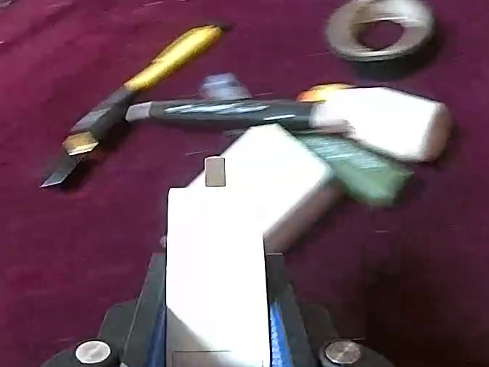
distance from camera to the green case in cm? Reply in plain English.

18.9 centimeters from the camera.

